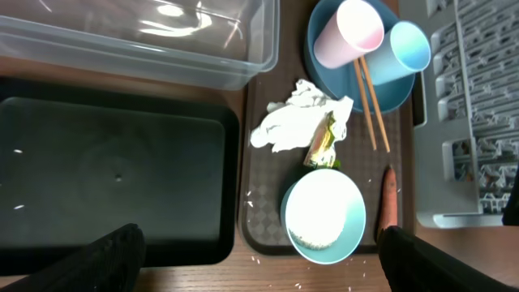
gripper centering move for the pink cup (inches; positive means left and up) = -5.3, 2.1
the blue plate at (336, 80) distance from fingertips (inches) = 15.1
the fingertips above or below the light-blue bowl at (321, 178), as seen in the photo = below
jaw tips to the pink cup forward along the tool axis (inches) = 13.4
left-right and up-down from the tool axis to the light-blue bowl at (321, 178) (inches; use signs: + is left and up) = -3.3, -5.0
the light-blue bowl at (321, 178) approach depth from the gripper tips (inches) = 9.3
